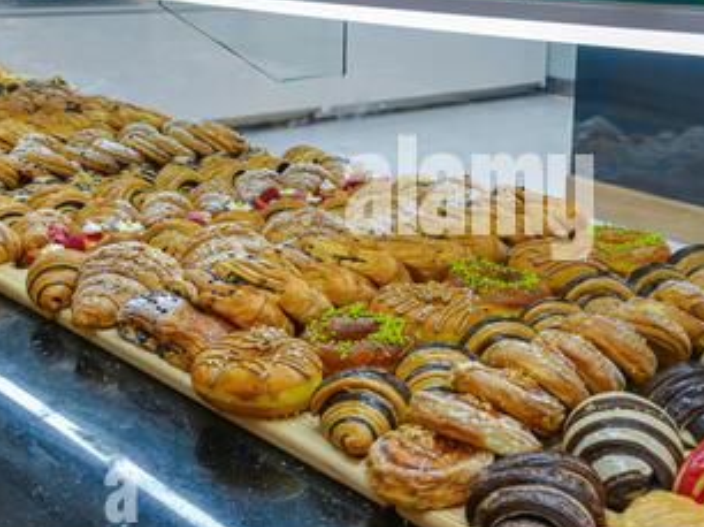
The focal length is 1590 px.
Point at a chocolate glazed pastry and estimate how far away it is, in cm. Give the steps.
Pixel: (537, 502)
Edges: (468, 500), (603, 505)
Span in the image = √((603 - 468)² + (505 - 500)²) = 135 px
Actual span ≈ 9.0 cm
Distance = focal length · actual span / span in the image = 1590 · 9.0 / 135 = 106.0 cm
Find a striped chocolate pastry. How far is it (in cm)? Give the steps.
Pixel: (624, 445)
Edges: (576, 408), (672, 479)
Span in the image = √((672 - 576)² + (479 - 408)²) = 119 px
Actual span ≈ 8.5 cm
Distance = focal length · actual span / span in the image = 1590 · 8.5 / 119 = 113.6 cm
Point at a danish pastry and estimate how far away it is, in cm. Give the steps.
Pixel: (256, 373)
Edges: (192, 373), (320, 373)
Span in the image = 320 - 192 = 128 px
Actual span ≈ 10.0 cm
Distance = focal length · actual span / span in the image = 1590 · 10.0 / 128 = 124.2 cm
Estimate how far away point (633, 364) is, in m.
1.269
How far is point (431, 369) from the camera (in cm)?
122.8
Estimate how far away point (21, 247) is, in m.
1.562
